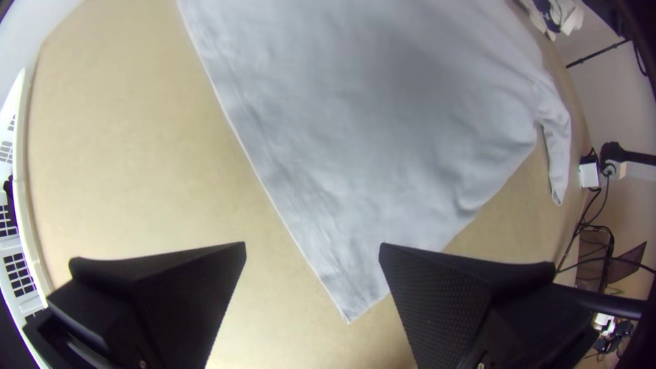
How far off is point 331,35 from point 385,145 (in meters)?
0.112

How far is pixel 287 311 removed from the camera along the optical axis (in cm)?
16.4

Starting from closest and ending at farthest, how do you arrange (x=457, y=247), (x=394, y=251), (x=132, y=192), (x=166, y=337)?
(x=166, y=337)
(x=394, y=251)
(x=132, y=192)
(x=457, y=247)

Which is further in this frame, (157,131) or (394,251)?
(157,131)

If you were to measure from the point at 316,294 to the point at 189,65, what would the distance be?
215 millimetres

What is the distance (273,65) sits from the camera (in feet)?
0.563

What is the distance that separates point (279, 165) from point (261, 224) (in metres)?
0.044

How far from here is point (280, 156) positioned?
0.169 metres

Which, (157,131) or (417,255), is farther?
(157,131)

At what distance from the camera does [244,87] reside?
16.8 centimetres

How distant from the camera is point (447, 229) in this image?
0.186 m

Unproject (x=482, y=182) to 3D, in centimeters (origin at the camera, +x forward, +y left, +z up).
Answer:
(19.6, -17.5, 0.7)

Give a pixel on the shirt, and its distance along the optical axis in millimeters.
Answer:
(383, 137), 181 millimeters

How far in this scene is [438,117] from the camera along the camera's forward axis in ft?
0.626

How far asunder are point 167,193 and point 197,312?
0.397ft

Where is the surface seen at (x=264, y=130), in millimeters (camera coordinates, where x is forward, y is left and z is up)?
(169, 35, 43)

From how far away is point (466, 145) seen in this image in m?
0.195

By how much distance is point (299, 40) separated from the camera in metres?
0.176
